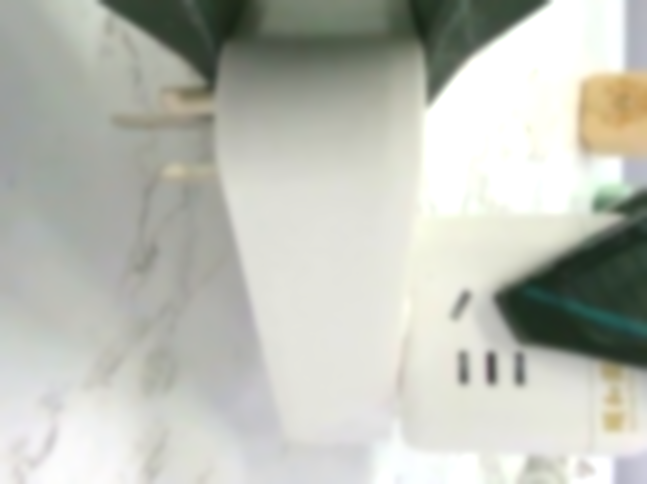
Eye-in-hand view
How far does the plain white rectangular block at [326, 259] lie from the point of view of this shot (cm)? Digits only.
11.3
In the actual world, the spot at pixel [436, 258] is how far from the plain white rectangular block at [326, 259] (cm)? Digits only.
5.1
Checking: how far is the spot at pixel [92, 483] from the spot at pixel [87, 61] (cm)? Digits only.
9.7
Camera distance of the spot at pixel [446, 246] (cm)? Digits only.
15.9
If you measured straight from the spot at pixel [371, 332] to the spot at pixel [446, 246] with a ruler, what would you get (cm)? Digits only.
3.7
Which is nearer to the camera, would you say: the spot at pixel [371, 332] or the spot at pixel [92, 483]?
spot at pixel [371, 332]
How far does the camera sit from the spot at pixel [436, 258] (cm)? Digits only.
15.8
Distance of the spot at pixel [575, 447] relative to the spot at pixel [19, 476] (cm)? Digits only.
12.3
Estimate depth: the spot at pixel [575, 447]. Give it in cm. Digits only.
15.6
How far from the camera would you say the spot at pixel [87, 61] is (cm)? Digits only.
14.5
